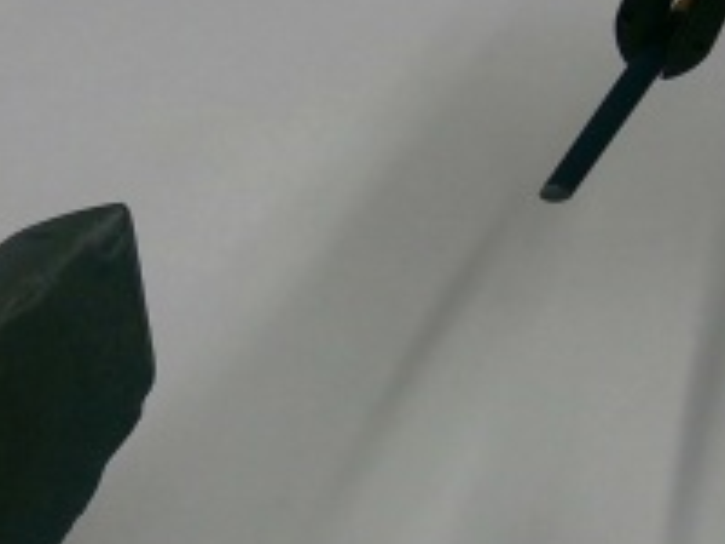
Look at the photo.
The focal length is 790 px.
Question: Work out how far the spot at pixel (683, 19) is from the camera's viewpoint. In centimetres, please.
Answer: I'd say 19 cm.

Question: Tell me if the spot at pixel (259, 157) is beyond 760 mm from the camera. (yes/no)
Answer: no

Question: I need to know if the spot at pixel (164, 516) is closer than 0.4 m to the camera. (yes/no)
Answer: yes

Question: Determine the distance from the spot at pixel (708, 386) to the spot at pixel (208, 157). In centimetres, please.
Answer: About 20 cm.

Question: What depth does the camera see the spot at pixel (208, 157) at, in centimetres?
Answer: Around 31 cm.

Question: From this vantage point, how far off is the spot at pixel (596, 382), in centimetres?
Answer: 23 cm or so.

